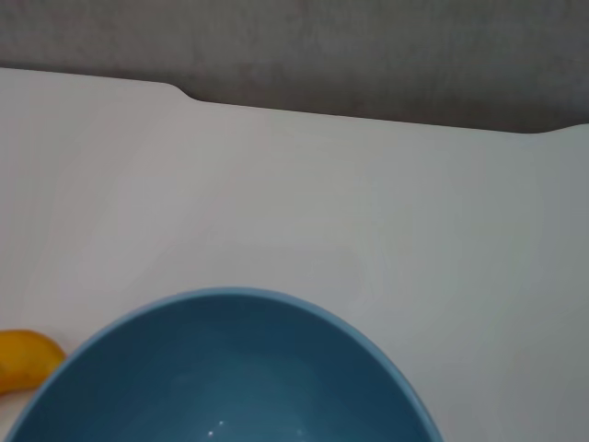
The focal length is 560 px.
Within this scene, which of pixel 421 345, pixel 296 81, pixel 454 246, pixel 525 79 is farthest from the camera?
pixel 296 81

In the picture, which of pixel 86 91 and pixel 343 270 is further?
pixel 86 91

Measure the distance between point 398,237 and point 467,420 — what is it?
0.140 metres

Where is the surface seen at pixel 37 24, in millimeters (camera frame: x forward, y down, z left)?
(615, -217, 288)

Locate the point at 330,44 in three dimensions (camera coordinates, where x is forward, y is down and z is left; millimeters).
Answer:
(498, -158, -27)

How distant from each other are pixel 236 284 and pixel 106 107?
0.303m

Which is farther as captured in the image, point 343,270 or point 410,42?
point 410,42

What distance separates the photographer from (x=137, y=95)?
59.6 centimetres

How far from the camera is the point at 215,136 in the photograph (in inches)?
20.53

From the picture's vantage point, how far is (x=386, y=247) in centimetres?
39.4

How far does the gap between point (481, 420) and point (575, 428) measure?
4.6 centimetres

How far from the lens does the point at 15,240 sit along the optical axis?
450 millimetres

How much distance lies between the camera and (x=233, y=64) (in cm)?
55.8

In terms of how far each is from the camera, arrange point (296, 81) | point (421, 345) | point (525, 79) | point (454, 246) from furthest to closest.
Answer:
point (296, 81), point (525, 79), point (454, 246), point (421, 345)

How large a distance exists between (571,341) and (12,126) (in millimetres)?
548

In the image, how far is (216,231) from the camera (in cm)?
42.8

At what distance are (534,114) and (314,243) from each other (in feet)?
0.752

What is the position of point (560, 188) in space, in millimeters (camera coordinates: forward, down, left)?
(414, -25, -191)

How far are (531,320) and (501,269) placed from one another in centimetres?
4.2

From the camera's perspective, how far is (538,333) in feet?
1.082

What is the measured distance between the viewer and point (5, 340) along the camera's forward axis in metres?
0.337

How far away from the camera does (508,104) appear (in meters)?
0.479

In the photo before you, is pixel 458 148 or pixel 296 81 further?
pixel 296 81
